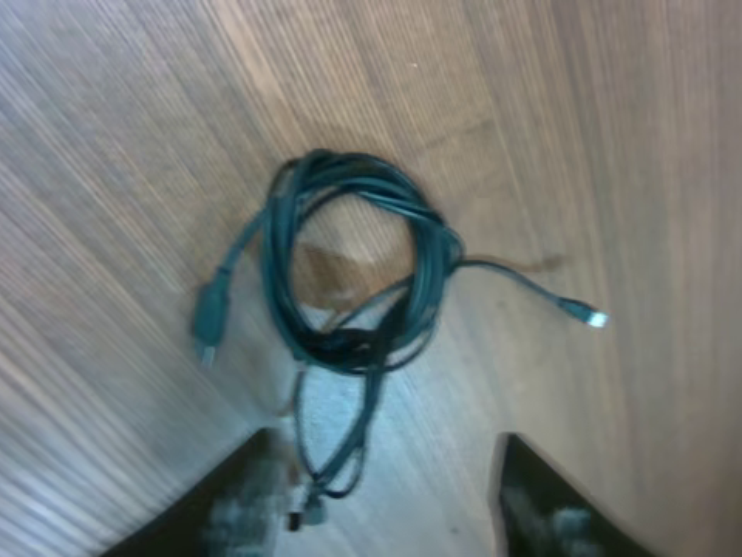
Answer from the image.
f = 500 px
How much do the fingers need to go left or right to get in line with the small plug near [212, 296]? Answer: left 0.08 m
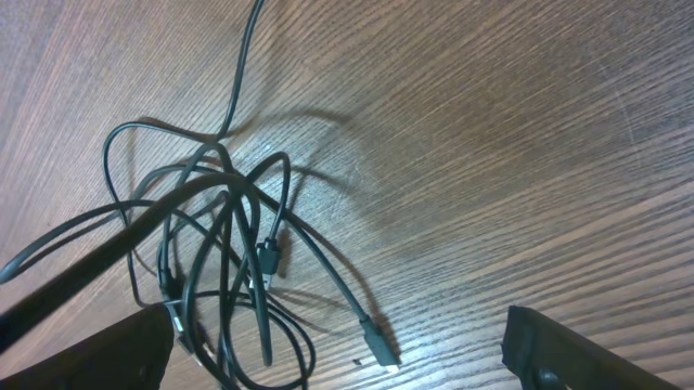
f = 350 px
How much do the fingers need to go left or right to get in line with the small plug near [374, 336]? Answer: right 0.02 m
